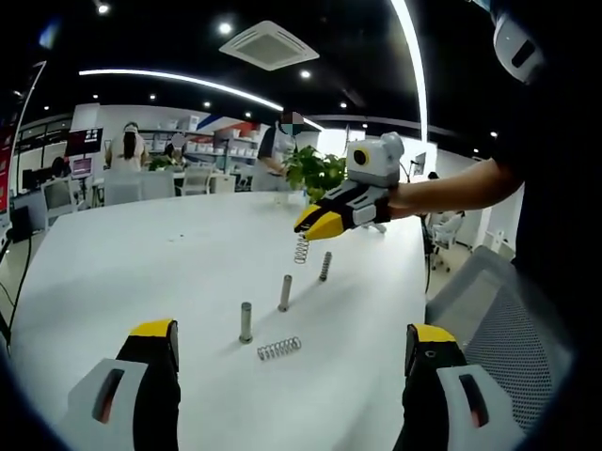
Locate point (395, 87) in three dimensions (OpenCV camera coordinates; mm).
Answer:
(1859, -2754, 2660)

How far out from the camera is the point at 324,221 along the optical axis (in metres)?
0.234

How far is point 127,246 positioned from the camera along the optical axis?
0.357m

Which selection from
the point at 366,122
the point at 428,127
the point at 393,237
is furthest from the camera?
the point at 366,122

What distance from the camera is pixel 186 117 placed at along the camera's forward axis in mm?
3980

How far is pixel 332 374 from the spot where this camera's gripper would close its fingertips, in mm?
123

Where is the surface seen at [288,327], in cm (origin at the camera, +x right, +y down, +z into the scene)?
(-1.2, 12.7, 24.8)

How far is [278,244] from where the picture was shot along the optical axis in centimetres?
53.0

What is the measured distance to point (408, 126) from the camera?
3.897 metres

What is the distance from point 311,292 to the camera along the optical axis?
1.106ft

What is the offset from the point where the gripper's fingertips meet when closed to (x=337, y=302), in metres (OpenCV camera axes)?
(0.065, 0.058, 0.204)

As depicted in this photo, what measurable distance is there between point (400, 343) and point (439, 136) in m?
5.532

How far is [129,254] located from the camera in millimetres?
329

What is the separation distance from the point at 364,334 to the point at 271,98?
214.19 inches

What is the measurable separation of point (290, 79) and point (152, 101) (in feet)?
11.276

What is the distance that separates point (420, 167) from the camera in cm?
273.1

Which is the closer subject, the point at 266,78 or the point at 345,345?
the point at 345,345

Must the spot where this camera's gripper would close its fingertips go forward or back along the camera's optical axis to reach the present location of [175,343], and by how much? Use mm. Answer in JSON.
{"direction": "back", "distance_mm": 37}

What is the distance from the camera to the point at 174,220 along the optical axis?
1.969 feet

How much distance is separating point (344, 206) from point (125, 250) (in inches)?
18.91

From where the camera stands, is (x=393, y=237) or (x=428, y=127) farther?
(x=428, y=127)

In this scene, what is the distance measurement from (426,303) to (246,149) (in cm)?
571.6

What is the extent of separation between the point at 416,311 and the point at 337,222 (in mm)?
244

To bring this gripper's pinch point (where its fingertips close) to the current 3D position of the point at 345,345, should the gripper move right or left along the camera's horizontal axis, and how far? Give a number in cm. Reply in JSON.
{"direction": "right", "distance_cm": 6.0}

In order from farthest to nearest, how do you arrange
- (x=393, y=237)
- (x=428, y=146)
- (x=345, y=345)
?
(x=428, y=146) → (x=393, y=237) → (x=345, y=345)

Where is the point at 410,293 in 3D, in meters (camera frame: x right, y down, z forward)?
(0.241, 0.128, 0.360)

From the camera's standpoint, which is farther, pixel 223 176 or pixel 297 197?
pixel 223 176
